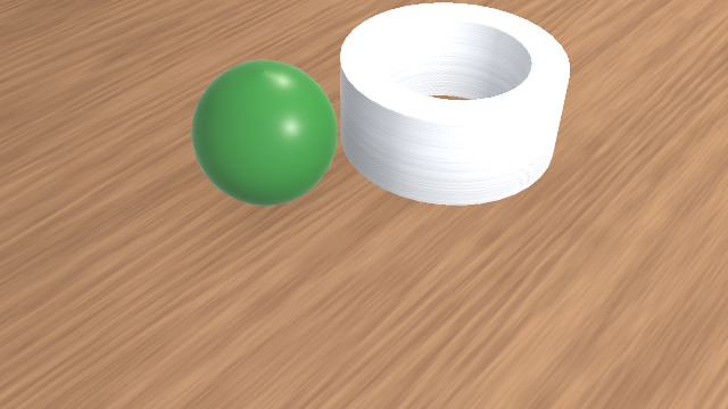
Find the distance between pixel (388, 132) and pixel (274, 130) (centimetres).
5.8 centimetres
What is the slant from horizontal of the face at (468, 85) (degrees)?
90 degrees
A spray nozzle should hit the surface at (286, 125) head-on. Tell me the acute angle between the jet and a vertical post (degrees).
50 degrees
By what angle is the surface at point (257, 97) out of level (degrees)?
25 degrees
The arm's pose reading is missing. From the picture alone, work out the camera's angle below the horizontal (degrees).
42 degrees
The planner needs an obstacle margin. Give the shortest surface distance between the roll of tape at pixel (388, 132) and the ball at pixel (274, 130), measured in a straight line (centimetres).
1.1 centimetres
